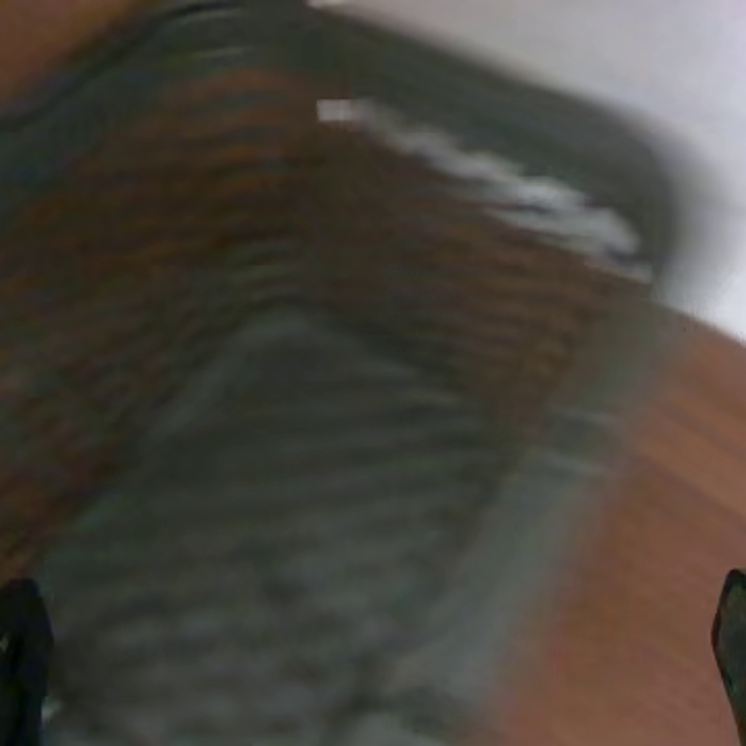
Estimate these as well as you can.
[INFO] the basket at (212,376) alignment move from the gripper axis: 136 mm to the left; 157 mm down
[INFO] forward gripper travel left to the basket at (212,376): 396 mm
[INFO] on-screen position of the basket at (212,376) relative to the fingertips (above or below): above
